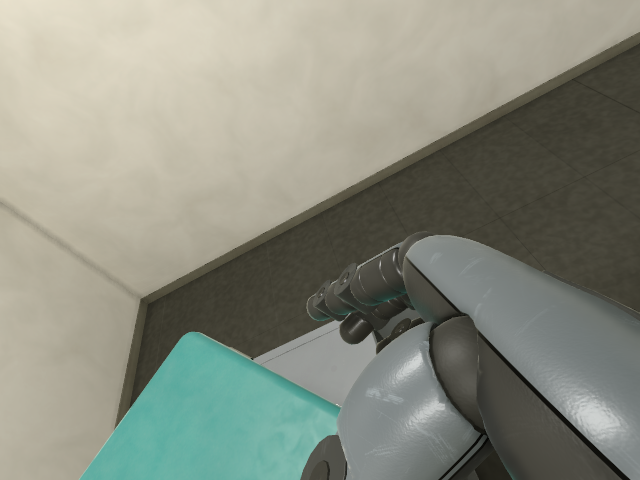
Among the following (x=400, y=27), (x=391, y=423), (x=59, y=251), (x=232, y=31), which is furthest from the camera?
(x=59, y=251)

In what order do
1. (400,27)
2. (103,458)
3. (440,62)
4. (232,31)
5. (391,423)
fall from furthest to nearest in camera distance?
(440,62)
(400,27)
(232,31)
(103,458)
(391,423)

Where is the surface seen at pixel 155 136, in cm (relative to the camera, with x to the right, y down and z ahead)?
(-102.5, -64.5, 241.9)

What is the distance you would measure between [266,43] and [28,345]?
86.39 inches

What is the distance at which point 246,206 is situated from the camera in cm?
288.6

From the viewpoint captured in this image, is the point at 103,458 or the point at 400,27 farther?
the point at 400,27

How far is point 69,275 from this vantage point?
2.724 meters

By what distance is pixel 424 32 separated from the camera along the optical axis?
7.625 feet

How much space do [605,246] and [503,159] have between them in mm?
876

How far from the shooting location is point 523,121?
266.2cm

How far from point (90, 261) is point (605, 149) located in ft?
11.518

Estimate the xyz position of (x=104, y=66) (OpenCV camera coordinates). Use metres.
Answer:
(-1.176, -0.946, 2.118)

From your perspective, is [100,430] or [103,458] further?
[100,430]

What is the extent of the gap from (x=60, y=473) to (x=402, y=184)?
2675 mm

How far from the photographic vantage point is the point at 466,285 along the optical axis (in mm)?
91

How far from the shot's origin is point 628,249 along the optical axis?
5.958 feet

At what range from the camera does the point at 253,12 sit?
2088 mm

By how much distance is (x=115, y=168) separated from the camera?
250.3cm

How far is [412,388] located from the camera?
8.1 centimetres

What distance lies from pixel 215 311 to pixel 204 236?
0.580m

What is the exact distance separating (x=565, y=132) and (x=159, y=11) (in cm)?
245.7

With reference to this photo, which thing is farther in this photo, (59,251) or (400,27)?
(59,251)

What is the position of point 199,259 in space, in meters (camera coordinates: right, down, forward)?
(-0.971, 0.157, 3.130)
